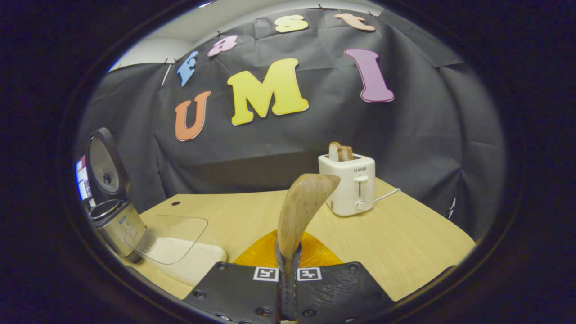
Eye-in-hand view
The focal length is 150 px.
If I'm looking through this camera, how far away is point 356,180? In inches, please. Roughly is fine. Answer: 13
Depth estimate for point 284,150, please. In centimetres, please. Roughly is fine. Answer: 58
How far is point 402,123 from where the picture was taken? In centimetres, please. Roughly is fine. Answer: 42
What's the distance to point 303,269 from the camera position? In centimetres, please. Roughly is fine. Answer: 7
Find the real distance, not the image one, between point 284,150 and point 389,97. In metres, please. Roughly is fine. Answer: 0.50
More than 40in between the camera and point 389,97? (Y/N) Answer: N.
